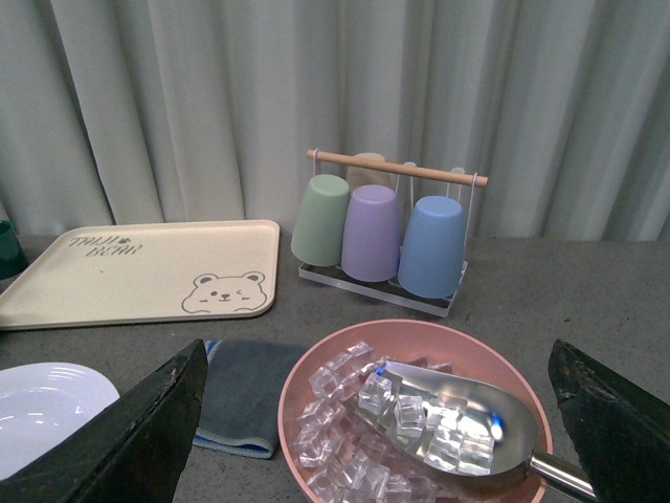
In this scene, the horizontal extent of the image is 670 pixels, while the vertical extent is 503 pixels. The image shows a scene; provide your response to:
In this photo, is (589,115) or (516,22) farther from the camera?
(589,115)

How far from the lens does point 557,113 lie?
645 millimetres

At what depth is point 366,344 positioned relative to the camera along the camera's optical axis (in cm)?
39.5

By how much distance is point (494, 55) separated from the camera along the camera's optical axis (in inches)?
23.87

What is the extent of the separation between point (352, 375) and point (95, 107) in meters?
0.552

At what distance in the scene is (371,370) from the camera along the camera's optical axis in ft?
1.234

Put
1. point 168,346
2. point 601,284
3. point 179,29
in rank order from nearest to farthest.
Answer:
point 168,346, point 179,29, point 601,284

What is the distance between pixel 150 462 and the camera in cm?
7.3

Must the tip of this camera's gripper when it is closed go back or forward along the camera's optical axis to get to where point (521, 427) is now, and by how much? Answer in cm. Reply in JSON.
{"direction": "forward", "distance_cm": 19.3}

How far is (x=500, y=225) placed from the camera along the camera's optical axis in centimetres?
77.3

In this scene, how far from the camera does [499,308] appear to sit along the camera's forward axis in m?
0.575

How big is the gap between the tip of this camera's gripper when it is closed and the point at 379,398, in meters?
0.264

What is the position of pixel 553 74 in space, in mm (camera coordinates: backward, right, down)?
(-623, 328, -274)

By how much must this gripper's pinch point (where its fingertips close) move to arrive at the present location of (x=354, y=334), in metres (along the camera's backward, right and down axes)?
(-0.290, 0.010, 0.050)

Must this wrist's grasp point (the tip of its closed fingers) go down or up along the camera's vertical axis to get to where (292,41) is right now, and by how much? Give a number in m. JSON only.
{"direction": "up", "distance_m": 0.325}

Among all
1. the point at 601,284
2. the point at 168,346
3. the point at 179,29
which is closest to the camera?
the point at 168,346

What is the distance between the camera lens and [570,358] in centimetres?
9.2

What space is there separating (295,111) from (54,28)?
35.8 centimetres

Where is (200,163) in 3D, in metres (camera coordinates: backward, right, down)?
(-0.690, -0.224, -0.154)

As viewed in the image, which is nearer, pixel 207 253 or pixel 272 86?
pixel 272 86

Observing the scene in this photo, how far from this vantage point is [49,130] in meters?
0.646

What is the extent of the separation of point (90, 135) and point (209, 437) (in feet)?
1.667

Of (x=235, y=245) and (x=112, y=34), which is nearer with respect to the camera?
(x=112, y=34)

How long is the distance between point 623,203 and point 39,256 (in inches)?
40.05

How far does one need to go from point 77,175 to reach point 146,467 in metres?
0.758

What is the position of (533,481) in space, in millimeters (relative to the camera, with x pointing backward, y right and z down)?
(-279, 134, 152)

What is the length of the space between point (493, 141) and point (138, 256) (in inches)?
24.51
